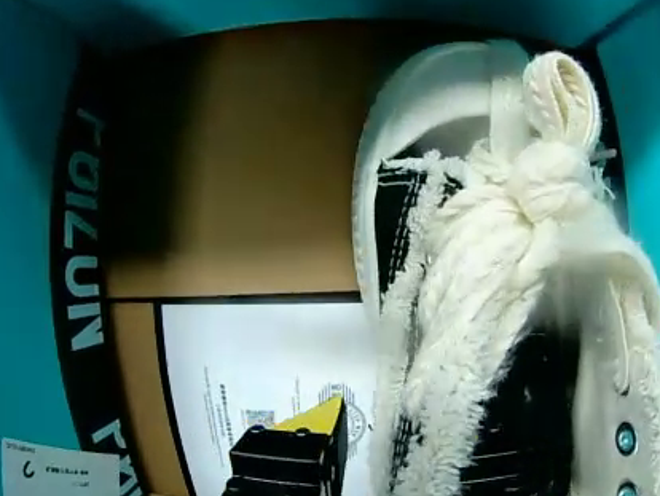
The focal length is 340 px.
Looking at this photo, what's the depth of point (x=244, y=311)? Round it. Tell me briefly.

It's roughly 14 centimetres from the lens.

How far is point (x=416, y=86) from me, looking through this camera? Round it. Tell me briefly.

The depth is 9 centimetres.

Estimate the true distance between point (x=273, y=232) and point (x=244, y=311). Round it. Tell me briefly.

I get 4 centimetres.

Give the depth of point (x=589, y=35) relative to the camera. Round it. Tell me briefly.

Its depth is about 11 centimetres.

